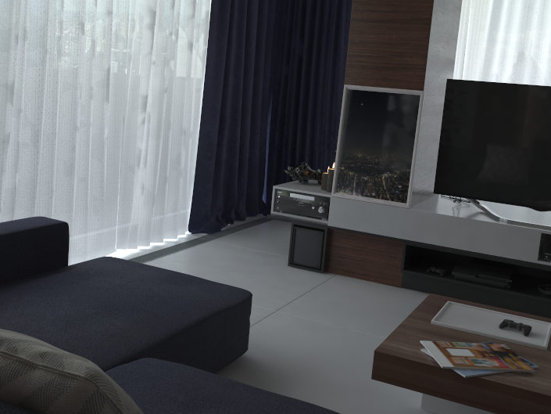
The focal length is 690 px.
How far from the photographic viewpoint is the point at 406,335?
8.17ft

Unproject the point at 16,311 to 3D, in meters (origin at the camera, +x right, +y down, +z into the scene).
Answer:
(-0.89, 0.36, 2.37)

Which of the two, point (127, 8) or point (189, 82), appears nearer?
point (127, 8)

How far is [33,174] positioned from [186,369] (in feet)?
6.25

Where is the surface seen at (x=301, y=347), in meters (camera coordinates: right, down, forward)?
(0.12, 0.64, 3.20)

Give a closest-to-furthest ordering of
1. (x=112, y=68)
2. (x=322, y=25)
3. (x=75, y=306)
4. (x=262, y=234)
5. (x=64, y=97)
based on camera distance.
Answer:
(x=75, y=306) → (x=64, y=97) → (x=112, y=68) → (x=262, y=234) → (x=322, y=25)

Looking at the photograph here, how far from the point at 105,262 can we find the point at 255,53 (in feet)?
9.80

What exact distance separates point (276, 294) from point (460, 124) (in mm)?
1503

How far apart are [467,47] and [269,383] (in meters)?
3.58

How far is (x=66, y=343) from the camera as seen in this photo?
2.16 metres

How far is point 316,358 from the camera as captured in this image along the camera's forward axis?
309 centimetres

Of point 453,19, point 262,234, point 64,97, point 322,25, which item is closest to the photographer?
point 64,97

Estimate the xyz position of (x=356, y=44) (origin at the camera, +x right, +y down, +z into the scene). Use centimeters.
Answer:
(50, -100, 421)

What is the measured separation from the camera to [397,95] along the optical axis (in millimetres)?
4141

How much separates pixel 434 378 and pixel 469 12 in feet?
12.6

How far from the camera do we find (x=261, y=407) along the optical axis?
1.91m

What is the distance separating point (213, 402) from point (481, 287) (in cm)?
252

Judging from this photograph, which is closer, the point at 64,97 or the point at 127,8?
the point at 64,97

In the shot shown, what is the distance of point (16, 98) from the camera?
3451 mm

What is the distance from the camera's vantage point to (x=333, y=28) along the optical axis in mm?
5708

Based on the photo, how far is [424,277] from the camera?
4.22m

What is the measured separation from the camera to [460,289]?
13.6 ft

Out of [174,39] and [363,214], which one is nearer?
[363,214]
